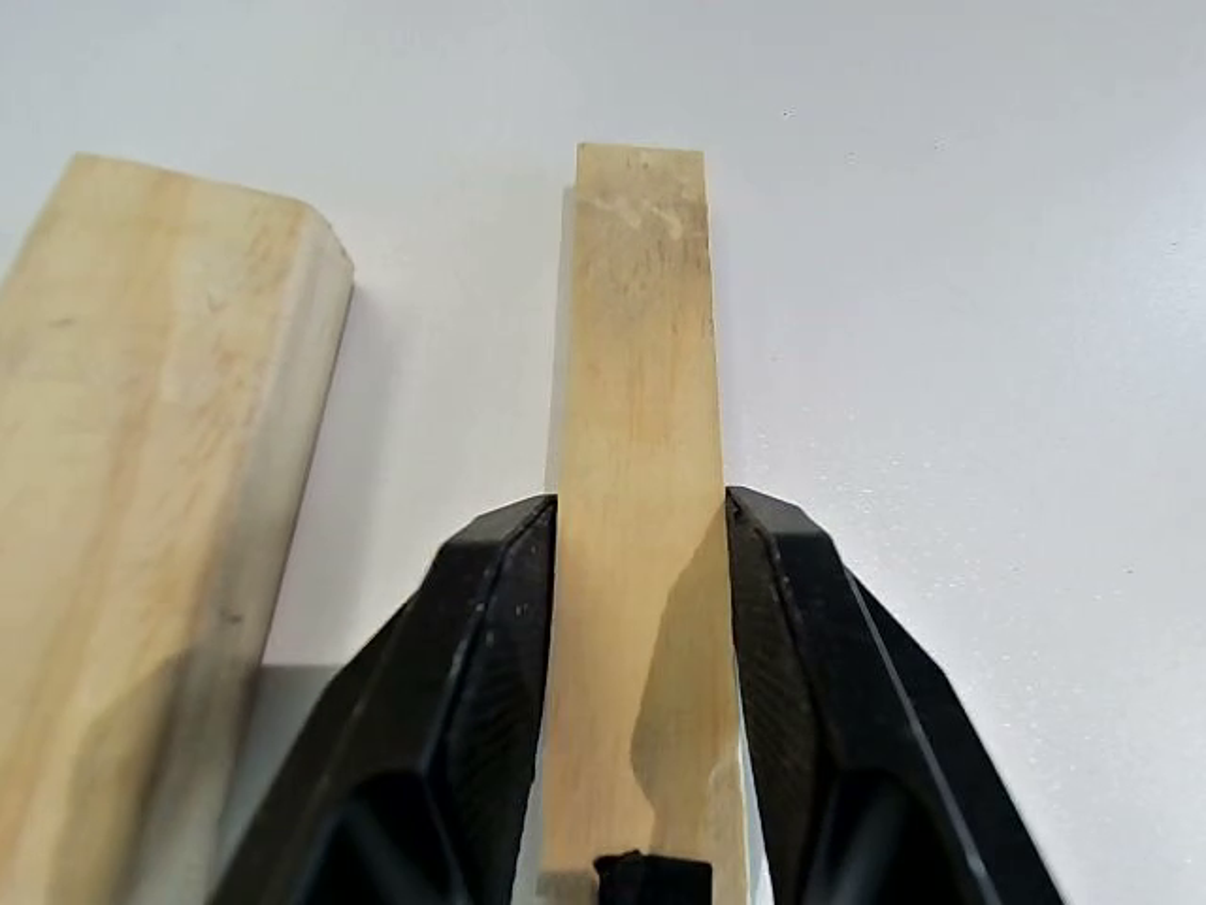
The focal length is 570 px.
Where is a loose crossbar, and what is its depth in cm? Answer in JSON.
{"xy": [635, 359], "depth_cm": 10.7}
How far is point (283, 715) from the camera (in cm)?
8.9
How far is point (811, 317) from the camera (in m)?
0.13
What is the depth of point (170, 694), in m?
0.08
